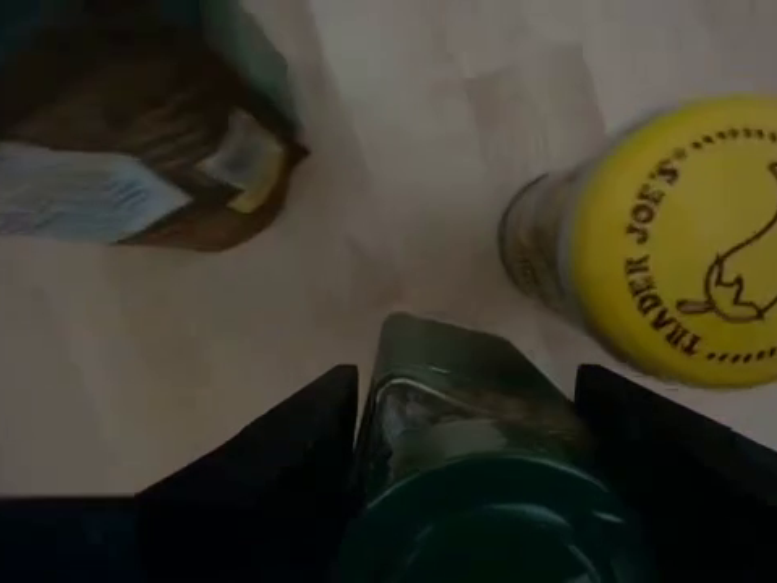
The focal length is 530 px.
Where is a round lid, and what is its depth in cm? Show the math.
Position in the image: (727, 237)
Edges: (724, 99), (724, 386)
Size in the image = 386 - 99 = 287 px
Real size ≈ 4.6 cm
Depth = focal length * real size / size in the image = 530 * 4.6 / 287 = 8.5 cm
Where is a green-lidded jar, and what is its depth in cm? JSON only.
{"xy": [492, 509], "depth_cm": 6.6}
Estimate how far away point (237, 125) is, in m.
0.13
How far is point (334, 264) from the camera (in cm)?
19.3
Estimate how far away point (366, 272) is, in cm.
19.3
